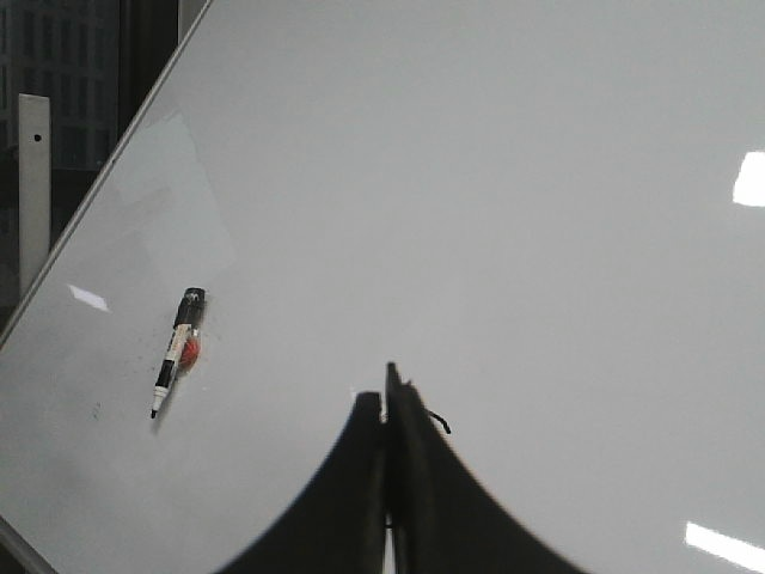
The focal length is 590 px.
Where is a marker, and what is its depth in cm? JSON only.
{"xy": [193, 304], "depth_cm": 63.0}
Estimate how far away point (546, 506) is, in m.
0.40
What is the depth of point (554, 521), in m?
0.39
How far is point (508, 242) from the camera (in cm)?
49.8
